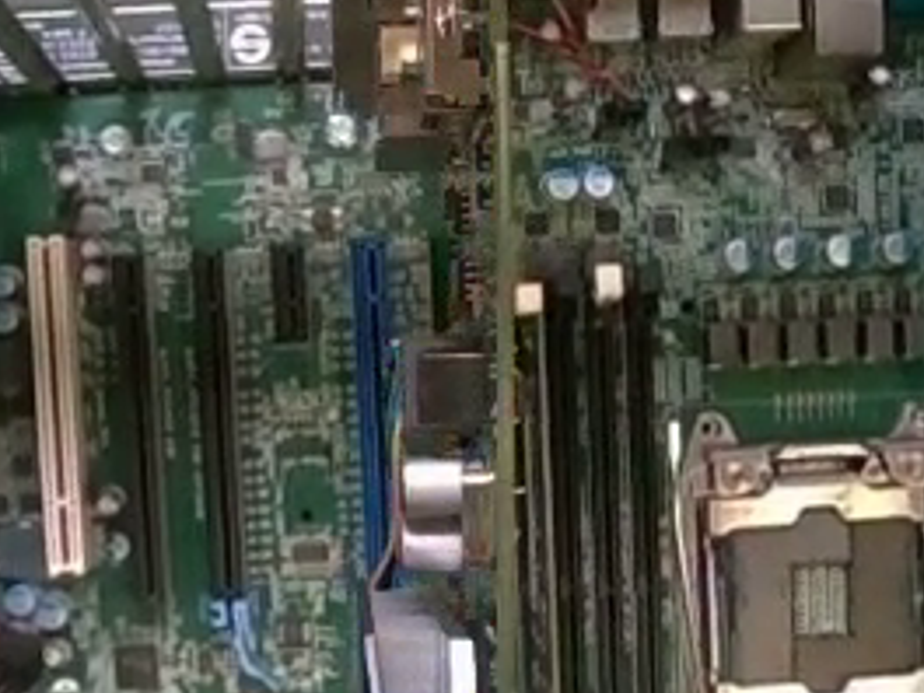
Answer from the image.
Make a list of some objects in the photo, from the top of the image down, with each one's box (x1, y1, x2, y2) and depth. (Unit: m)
- black RAM slot: [266, 242, 312, 343]; 0.352 m
- black RAM slot: [192, 252, 245, 598]; 0.354 m
- black RAM slot: [108, 256, 168, 606]; 0.357 m

